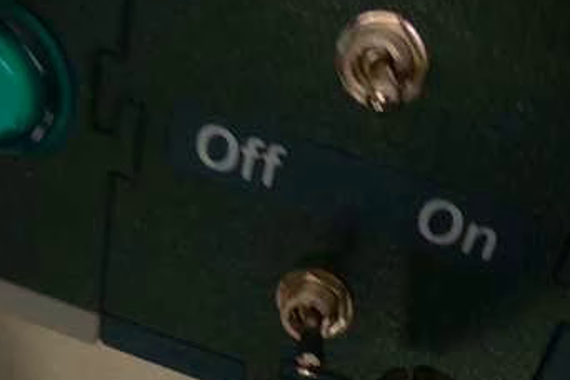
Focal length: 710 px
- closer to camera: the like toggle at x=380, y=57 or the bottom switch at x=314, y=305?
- The like toggle.
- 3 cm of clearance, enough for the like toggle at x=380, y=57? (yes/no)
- Yes.
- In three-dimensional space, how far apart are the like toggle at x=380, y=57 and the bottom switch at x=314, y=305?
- Roughly 5 cm.
